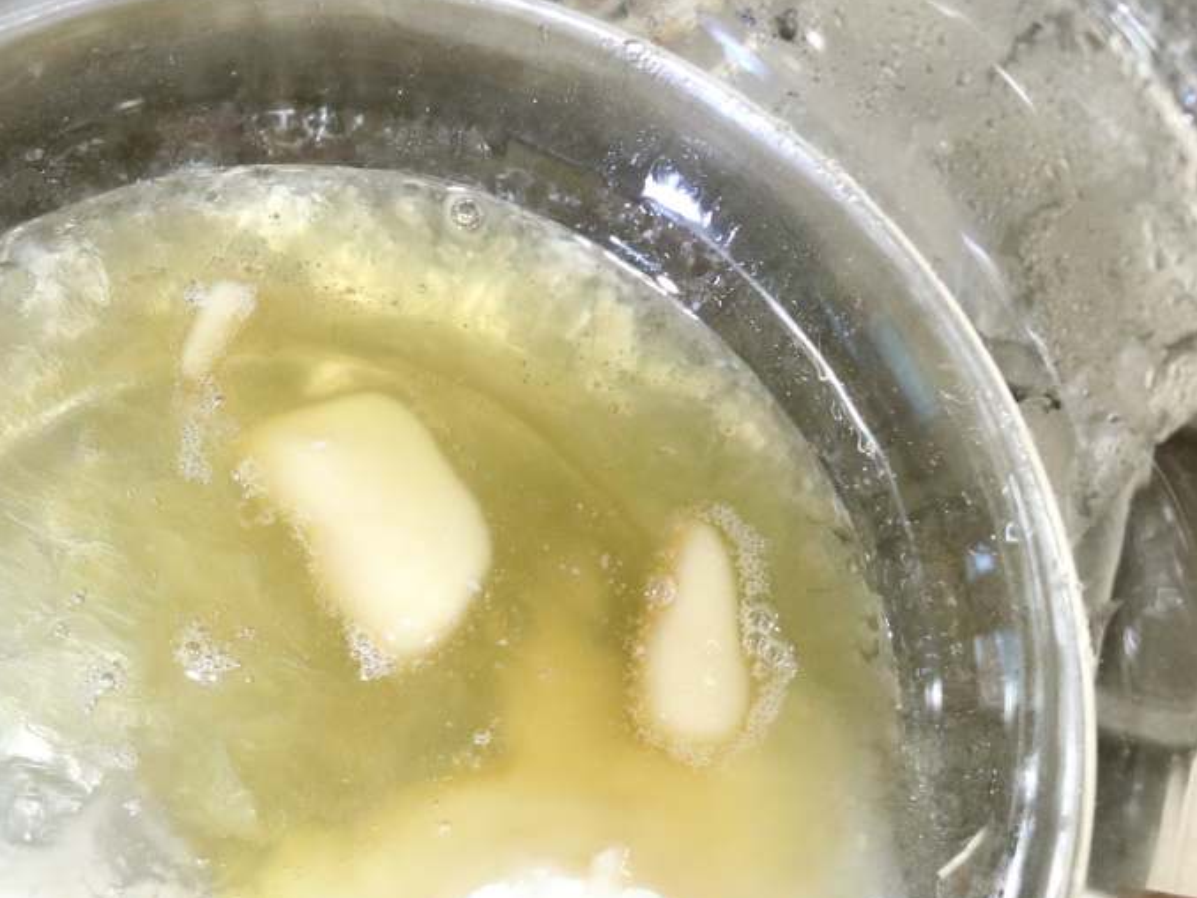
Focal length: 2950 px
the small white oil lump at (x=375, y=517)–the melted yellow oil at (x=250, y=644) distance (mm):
22
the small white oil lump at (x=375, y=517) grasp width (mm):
21
